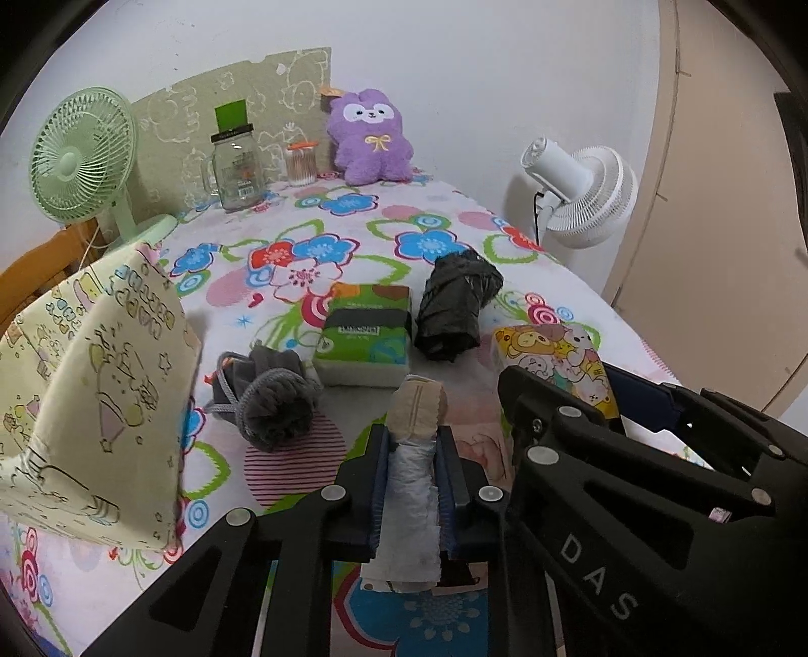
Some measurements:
### Could you figure out which of the pink printed cloth and the purple plush is farther away?
The purple plush

### Give me the range from the camera to the green tissue pack.
170 mm

### In this image, is the green tissue pack narrower than 100 mm?
Yes

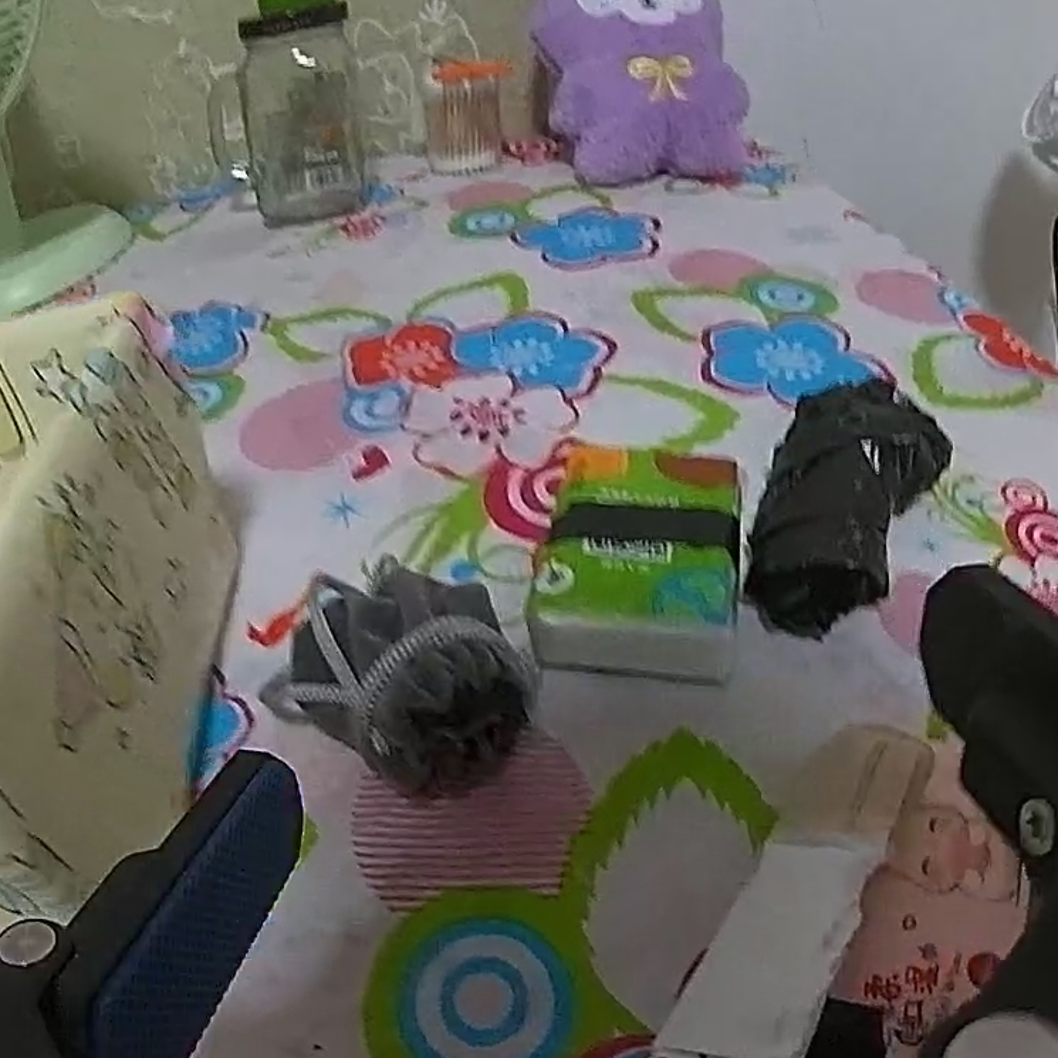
### Could you figure out which of the purple plush and the green tissue pack is farther away?
The purple plush

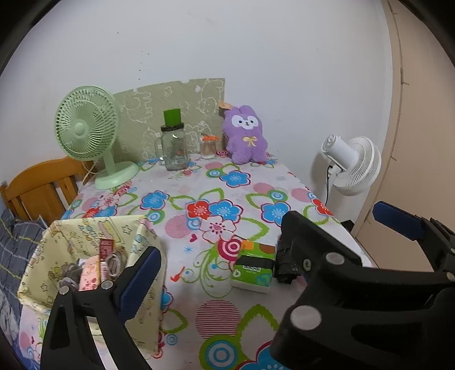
### Could you figure out which of the purple plush and the green fan is farther away?
The purple plush

